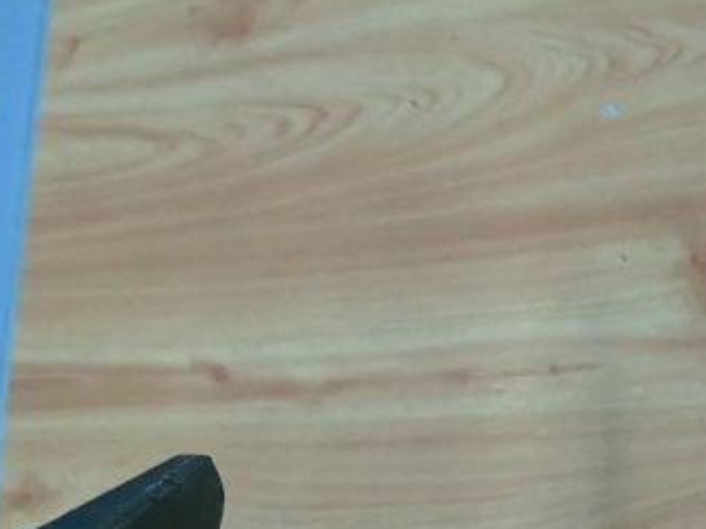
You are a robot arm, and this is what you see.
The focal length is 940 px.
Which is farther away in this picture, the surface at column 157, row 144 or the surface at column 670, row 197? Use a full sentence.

Between the surface at column 157, row 144 and the surface at column 670, row 197, the object deeper in the scene is the surface at column 157, row 144.

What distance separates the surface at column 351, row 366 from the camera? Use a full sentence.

In camera coordinates, the surface at column 351, row 366 has a depth of 391 millimetres.

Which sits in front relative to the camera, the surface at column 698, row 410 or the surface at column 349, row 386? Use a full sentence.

Weighing the surface at column 698, row 410 against the surface at column 349, row 386 for camera distance, the nearer is the surface at column 698, row 410.

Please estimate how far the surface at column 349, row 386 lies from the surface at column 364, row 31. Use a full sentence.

The straight-line distance between the surface at column 349, row 386 and the surface at column 364, row 31 is 162 millimetres.

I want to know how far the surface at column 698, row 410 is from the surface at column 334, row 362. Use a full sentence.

distance from the surface at column 698, row 410 to the surface at column 334, row 362 is roughly 150 millimetres

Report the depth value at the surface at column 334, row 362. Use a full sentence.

The range from the camera to the surface at column 334, row 362 is 395 millimetres.

